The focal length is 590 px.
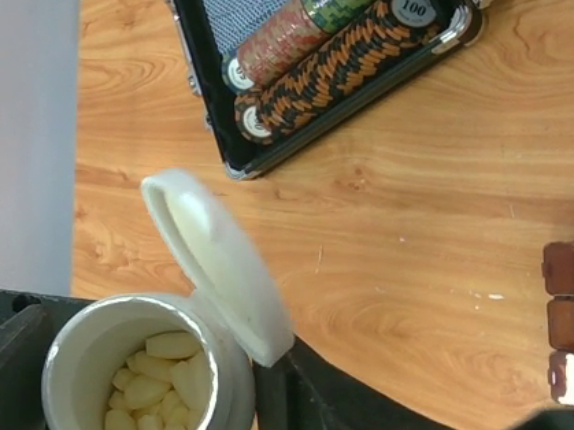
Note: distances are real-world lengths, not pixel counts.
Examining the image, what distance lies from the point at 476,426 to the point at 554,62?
219 mm

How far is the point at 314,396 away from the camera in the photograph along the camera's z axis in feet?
0.29

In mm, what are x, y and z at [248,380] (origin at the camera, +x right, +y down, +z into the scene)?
(-7, 31, 111)

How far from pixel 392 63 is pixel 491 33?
57mm

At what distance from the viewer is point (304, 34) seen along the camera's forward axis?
422 mm

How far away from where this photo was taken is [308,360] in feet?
0.35

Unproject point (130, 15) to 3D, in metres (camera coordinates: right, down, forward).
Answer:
(-0.169, -0.215, 0.625)

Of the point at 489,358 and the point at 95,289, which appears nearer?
the point at 489,358

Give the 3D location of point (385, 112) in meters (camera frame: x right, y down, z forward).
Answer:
(0.065, -0.069, 0.427)

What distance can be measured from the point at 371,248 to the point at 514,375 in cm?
12.1

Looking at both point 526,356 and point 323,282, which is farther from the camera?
point 323,282

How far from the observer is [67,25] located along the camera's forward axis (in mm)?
736

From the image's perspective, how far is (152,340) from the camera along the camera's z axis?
13.0cm

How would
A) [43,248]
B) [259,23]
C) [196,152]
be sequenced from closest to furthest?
[259,23] → [196,152] → [43,248]

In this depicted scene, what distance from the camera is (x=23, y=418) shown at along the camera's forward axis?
0.315 ft

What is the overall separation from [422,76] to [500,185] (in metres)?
0.09

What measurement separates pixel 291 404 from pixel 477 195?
1.062 ft

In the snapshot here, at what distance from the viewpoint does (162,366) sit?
129 mm

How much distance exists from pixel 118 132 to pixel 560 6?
0.44 m

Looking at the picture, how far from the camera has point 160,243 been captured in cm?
59.6

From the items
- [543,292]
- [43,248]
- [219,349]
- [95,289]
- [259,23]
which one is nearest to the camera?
[219,349]

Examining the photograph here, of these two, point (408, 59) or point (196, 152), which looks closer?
point (408, 59)

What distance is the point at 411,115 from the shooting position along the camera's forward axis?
0.42 m
